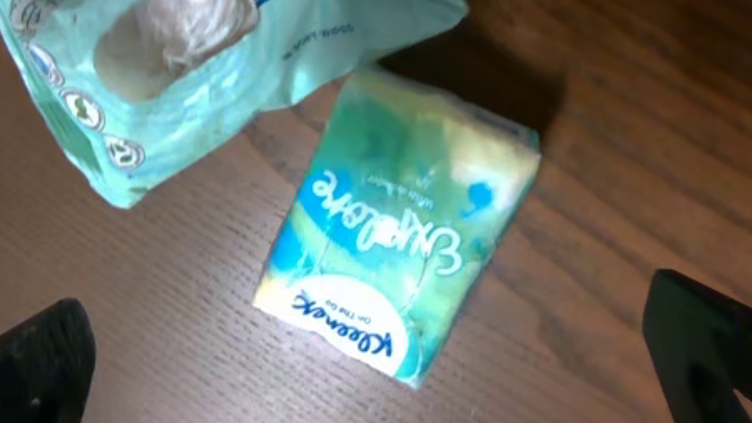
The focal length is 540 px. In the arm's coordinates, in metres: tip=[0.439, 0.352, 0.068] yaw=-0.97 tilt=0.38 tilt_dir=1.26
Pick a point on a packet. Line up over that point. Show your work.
Packet: at (421, 169)
Where the gripper would land: (393, 250)
Error right in the picture ≈ 0.006 m
Error up in the picture ≈ 0.021 m
Picture right, in the arm's axes = (cos(yaw), sin(yaw)) = (cos(-0.97), sin(-0.97)) = (0.565, -0.825)
Picture up, in the arm's axes = (-sin(yaw), cos(yaw)) = (0.825, 0.565)
Move = error right × picture right + error up × picture up = 0.006 × (0.565, -0.825) + 0.021 × (0.825, 0.565) = (0.021, 0.007) m
New position = tip + move = (0.439, 0.352) + (0.021, 0.007) = (0.460, 0.359) m
Length of the move = √(0.021² + 0.007²) = 0.022 m
Already lined up (within 0.02 m)? 0.022 ≥ 0.02, so no
